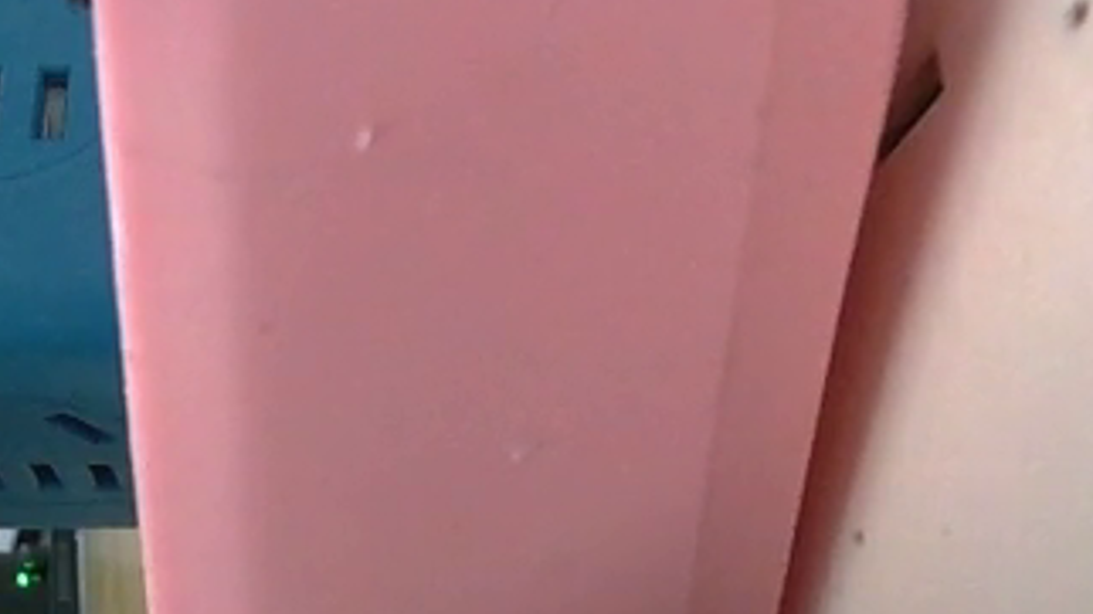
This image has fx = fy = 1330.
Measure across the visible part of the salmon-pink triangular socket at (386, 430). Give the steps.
Real size ≈ 3.0 cm
Endpoints: (134, 430), (812, 430)
Size in pixels = 812 - 134 = 678 px
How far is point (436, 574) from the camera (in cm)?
6.2
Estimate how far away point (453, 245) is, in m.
0.054
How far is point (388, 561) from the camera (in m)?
0.061
